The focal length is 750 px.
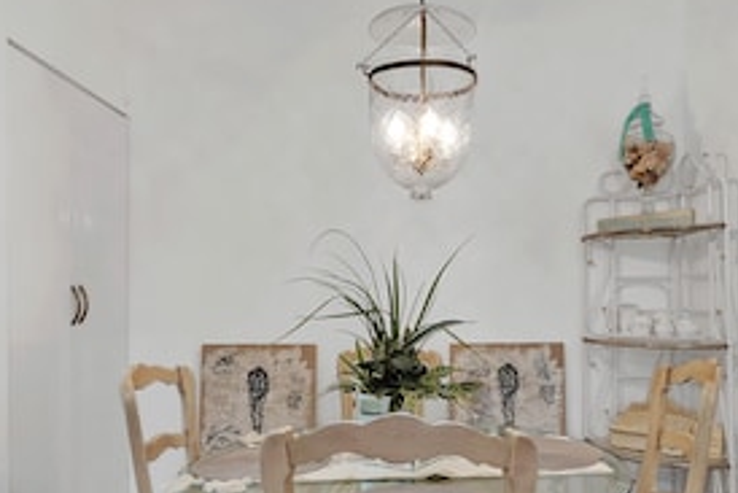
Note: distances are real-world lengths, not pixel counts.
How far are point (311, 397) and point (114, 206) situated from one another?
4.04ft

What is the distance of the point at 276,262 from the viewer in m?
3.52

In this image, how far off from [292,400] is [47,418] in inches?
40.0

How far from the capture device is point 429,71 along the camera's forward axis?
2.54m

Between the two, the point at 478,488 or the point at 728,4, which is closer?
the point at 478,488

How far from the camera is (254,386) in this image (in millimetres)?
3422

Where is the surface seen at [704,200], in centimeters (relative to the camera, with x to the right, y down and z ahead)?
(147, -19, 319)

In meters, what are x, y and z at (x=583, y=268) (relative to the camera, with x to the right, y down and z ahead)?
(1.01, 0.11, 3.43)

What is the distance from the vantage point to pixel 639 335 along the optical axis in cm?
313

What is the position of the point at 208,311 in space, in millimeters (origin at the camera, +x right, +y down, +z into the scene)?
(-736, 310, 3532)

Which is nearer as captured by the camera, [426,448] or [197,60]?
[426,448]

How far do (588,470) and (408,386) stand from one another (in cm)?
56

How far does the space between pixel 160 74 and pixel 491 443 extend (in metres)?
2.89

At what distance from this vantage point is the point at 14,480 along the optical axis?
2599mm

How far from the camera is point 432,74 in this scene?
2.54 m

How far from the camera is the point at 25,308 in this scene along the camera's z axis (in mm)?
2695

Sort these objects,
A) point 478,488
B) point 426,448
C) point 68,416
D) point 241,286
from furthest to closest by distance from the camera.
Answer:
point 241,286 > point 68,416 > point 478,488 > point 426,448

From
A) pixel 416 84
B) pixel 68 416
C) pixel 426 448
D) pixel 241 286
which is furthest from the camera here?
pixel 241 286

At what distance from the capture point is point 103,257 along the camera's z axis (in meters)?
3.33

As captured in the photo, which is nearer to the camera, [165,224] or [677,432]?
[677,432]

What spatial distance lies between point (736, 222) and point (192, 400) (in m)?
2.15

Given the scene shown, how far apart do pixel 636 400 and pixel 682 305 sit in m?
0.48

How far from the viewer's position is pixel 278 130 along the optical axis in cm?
356
